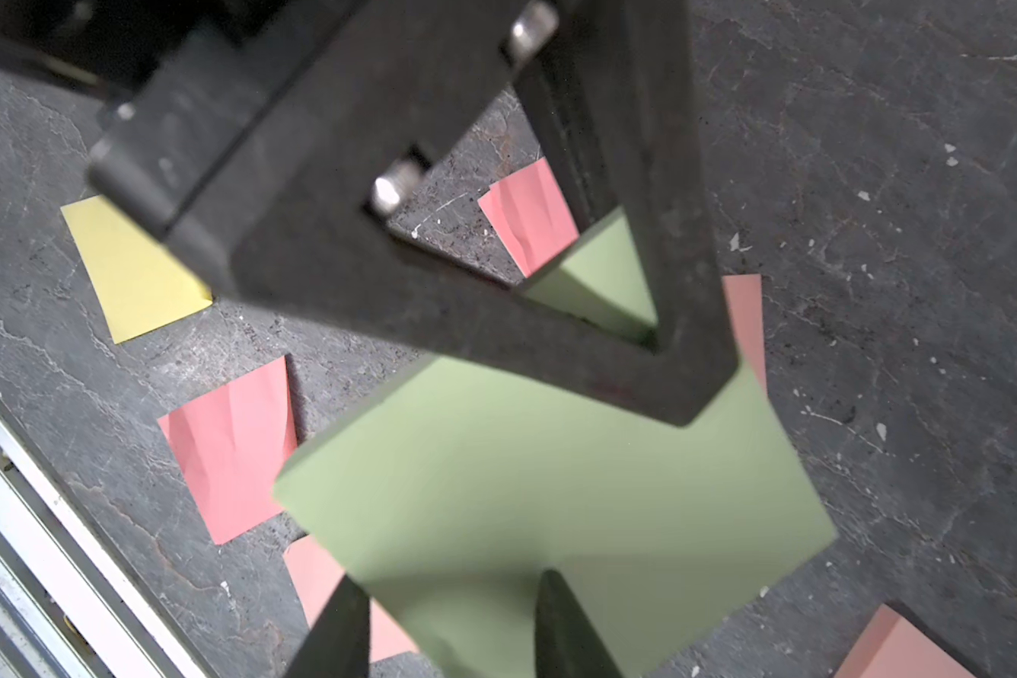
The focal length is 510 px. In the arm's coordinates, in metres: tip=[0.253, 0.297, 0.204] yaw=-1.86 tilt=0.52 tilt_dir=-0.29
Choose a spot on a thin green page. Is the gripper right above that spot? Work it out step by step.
Thin green page: pixel (482, 478)
Going straight down, the gripper lands at: (462, 593)
Gap right in the picture ≈ 0.003 m
Gap up in the picture ≈ 0.022 m
Picture right, in the arm's axes = (cos(yaw), sin(yaw)) = (cos(-1.86), sin(-1.86)) = (-0.285, -0.958)
Picture up, in the arm's axes = (-sin(yaw), cos(yaw)) = (0.958, -0.285)
Move = gap right × picture right + gap up × picture up = 0.003 × (-0.285, -0.958) + 0.022 × (0.958, -0.285) = (0.020, -0.009) m
Goal = tip + move = (0.253, 0.297) + (0.020, -0.009) = (0.273, 0.288) m
Distance to move = √(0.020² + (-0.009)²) = 0.022 m
Lined up (within 0.02 m)? 0.022 ≥ 0.02, so no
